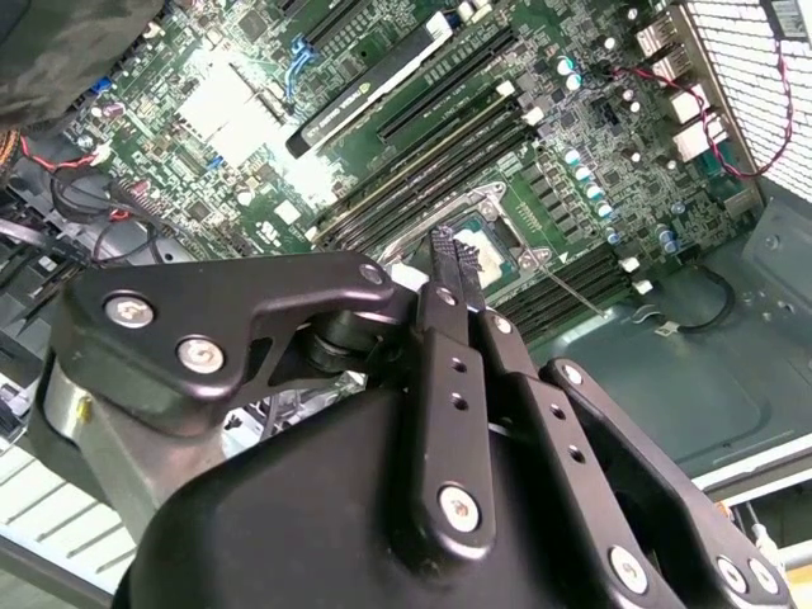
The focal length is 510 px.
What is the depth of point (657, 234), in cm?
31.6
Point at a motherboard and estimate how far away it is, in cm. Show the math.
Pixel: (274, 126)
Edge pixels: (107, 170), (722, 170)
Size in pixels = 722 − 107 = 615 px
Real size ≈ 37.1 cm
Depth = focal length × real size / size in pixels = 510 × 37.1 / 615 = 30.8 cm
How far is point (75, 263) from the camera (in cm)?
28.5
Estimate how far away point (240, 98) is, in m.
0.28
